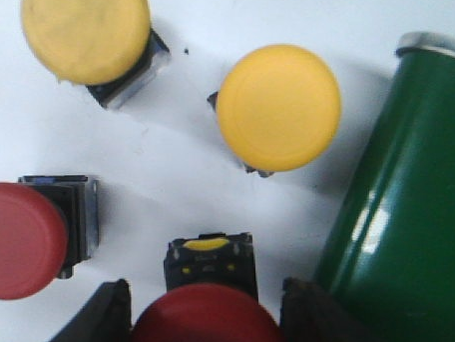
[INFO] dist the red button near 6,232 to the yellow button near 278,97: 0.095 metres
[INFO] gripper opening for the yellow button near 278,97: 0.038 metres
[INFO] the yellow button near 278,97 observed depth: 0.150 metres
